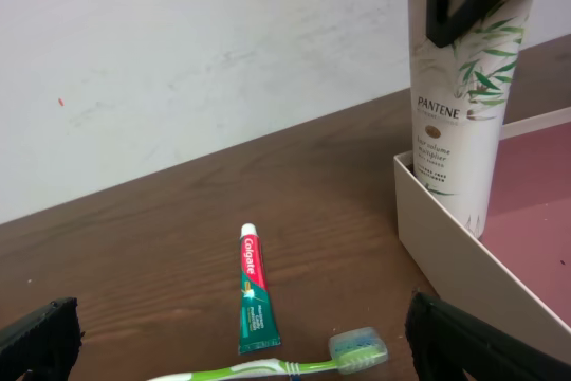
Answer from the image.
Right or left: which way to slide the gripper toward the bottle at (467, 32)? right
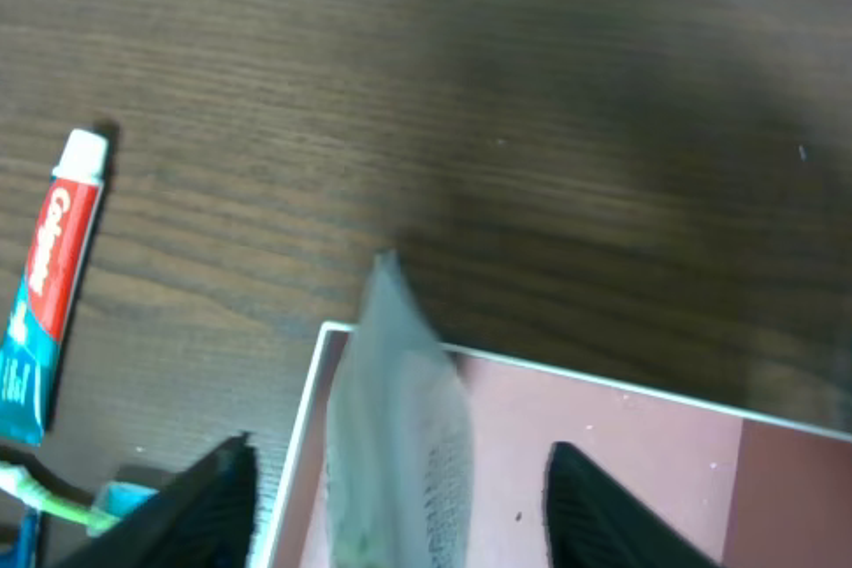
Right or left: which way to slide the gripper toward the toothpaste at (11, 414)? left
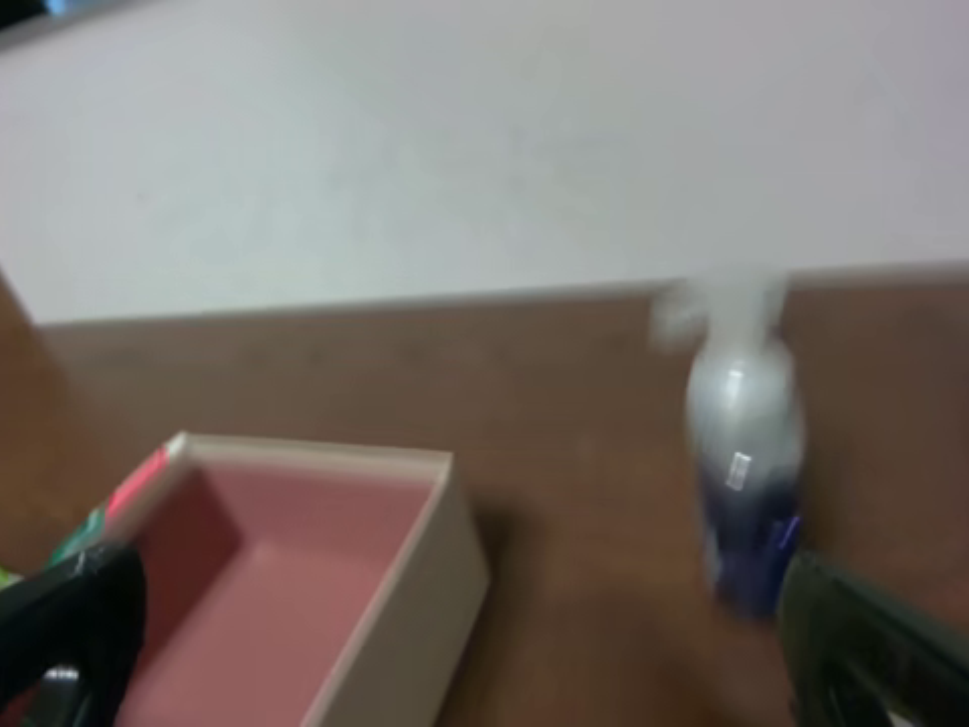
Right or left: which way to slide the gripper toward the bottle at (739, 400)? right
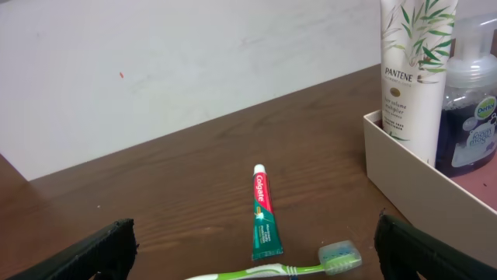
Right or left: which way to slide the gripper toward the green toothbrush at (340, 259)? right
